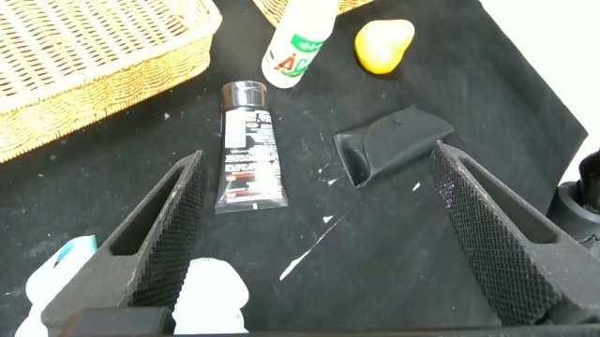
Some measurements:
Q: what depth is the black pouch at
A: 373 mm
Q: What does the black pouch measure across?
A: 64 mm
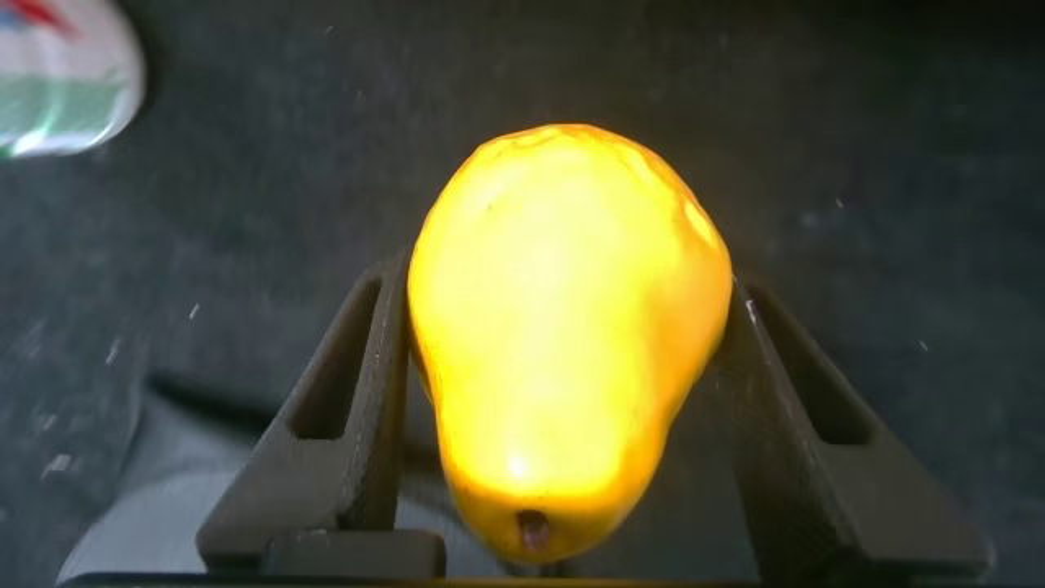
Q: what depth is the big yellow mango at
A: 88 mm
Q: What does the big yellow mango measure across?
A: 58 mm
